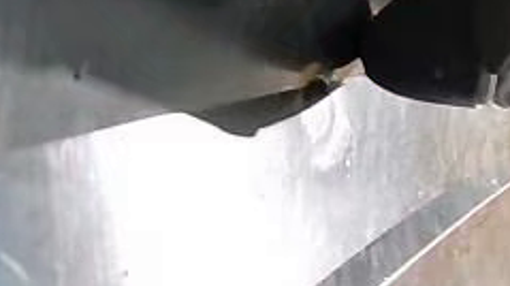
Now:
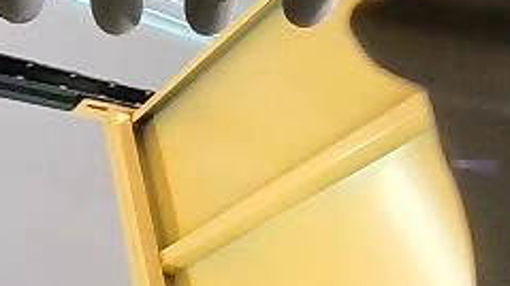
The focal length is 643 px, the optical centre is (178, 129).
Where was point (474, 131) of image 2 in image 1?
on the gripper
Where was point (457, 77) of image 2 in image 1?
on the gripper
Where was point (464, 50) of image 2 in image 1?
on the gripper
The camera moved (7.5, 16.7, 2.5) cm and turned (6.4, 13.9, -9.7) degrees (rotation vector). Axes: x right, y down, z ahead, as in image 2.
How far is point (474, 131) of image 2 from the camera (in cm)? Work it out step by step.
In image 1: it moves with the camera, so can't triangulate
Depth: about 6.4 cm
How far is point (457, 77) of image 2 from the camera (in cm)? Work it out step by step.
In image 1: it moves with the camera, so can't triangulate
Depth: about 6.2 cm
